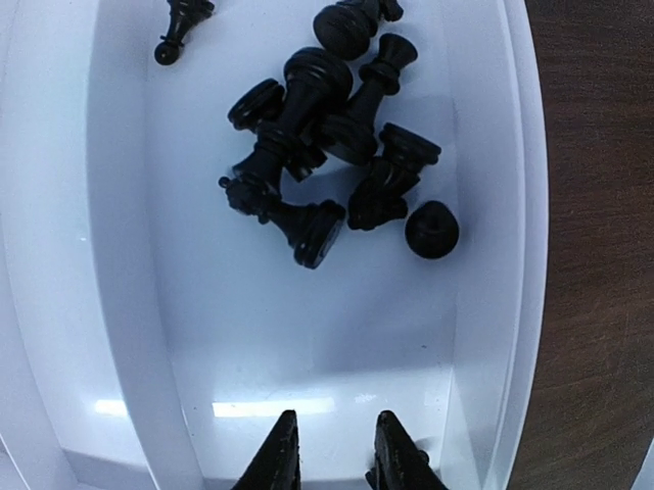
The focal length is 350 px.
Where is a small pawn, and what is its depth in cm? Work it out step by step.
Position in the image: (378, 203)
Edge pixels: (370, 229), (415, 134)
Size in the image = sqrt((415 - 370)**2 + (229 - 134)**2) = 105 px
Physical size ~ 2.9 cm
Depth = focal length * physical size / size in the image = 350 * 2.9 / 105 = 9.7 cm
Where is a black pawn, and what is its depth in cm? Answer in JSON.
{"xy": [345, 133], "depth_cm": 8.5}
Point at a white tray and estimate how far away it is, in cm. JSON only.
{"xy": [165, 324], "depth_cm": 10.6}
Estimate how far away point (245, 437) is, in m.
0.113
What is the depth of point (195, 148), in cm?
9.8
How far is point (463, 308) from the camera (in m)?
0.103
